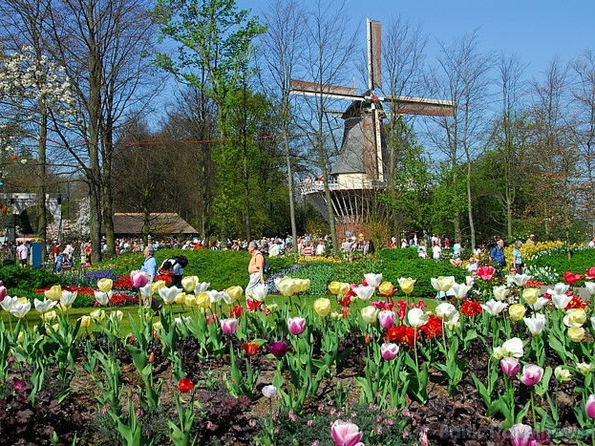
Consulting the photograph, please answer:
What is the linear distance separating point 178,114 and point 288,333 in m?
35.6

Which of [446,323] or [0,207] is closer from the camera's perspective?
[446,323]

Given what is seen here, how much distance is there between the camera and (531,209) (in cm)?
3322

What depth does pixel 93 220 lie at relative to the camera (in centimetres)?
2371

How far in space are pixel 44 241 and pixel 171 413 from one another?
78.5 feet

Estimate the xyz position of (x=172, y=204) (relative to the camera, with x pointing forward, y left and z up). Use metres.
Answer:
(53.55, 10.58, 1.54)

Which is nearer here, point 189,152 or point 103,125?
point 103,125

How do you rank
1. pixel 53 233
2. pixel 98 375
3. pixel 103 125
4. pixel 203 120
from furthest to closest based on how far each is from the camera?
1. pixel 53 233
2. pixel 203 120
3. pixel 103 125
4. pixel 98 375

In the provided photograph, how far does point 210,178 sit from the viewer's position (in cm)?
4286

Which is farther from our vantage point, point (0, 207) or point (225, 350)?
point (0, 207)

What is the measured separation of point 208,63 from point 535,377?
87.9 feet

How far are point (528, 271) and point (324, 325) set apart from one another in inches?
573

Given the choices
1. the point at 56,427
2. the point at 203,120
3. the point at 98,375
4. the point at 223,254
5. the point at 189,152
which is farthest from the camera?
the point at 189,152

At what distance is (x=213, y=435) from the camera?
3772 millimetres

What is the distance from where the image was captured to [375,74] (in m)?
35.8

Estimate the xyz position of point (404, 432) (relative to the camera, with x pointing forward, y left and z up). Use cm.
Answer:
(360, -60, -118)

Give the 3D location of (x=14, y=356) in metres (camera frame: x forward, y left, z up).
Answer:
(4.83, 2.17, -1.02)

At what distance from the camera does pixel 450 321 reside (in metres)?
4.77

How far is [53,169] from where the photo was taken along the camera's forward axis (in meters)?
24.7

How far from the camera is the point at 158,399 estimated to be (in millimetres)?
3919

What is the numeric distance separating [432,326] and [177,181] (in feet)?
152

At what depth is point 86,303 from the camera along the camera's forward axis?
1344cm

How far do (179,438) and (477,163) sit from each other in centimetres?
3383
